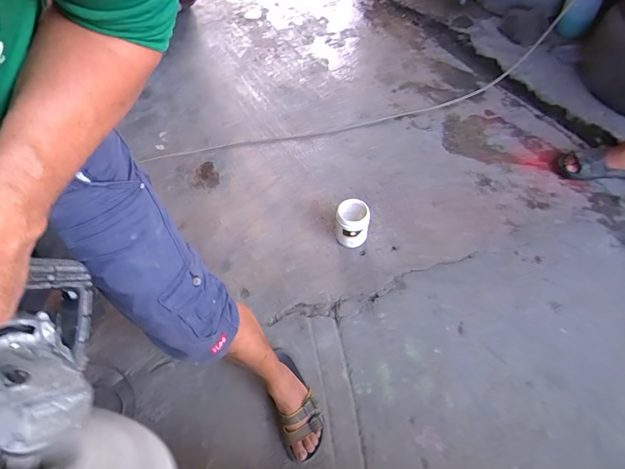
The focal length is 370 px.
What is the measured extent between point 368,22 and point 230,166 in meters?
1.234

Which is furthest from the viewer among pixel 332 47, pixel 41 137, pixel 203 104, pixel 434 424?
pixel 332 47

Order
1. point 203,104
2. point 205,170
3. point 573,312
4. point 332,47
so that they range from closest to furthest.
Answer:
point 573,312, point 205,170, point 203,104, point 332,47

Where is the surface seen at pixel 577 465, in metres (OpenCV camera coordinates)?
(0.699, 0.609, 0.987)

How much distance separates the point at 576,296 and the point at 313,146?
1.059m

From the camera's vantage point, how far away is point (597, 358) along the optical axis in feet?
3.570

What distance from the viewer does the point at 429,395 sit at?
102.6 cm

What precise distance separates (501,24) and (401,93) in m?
0.719

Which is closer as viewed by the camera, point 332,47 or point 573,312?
point 573,312

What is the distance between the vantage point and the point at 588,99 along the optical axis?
2114 millimetres

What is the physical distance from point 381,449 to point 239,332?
55.6cm

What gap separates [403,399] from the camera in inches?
39.93

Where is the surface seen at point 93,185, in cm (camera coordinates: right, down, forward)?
(-25.5, -5.6, 43.5)

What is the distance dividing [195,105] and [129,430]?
62.72 inches

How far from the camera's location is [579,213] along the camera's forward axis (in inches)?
53.66

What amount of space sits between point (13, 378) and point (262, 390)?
0.770 metres

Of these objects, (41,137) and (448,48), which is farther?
(448,48)

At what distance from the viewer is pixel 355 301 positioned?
1.122 m

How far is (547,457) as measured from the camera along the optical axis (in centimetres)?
100.0

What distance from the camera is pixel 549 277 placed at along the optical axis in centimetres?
118.6

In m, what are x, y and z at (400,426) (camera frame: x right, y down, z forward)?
(0.231, 0.506, 0.987)

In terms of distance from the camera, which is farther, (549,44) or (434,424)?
(549,44)

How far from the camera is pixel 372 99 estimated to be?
171.5 centimetres
